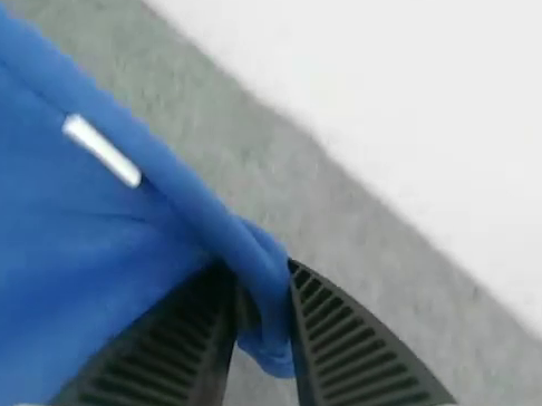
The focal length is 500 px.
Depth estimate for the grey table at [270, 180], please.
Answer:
34.2 cm
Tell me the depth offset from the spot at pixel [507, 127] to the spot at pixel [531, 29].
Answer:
-4.8 cm
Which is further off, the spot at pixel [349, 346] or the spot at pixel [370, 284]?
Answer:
The spot at pixel [370, 284]
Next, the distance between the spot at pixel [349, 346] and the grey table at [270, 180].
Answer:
25.0 cm
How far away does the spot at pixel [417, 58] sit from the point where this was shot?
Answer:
33.1 cm
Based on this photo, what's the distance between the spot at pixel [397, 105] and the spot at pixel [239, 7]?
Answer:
13.2 cm
